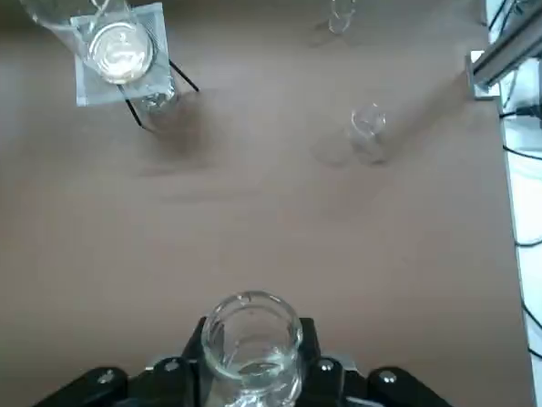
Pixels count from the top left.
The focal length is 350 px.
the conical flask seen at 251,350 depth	134 millimeters
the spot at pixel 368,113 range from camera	579 millimeters
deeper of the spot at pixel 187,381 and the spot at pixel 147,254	the spot at pixel 147,254
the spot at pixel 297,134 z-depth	579 millimeters
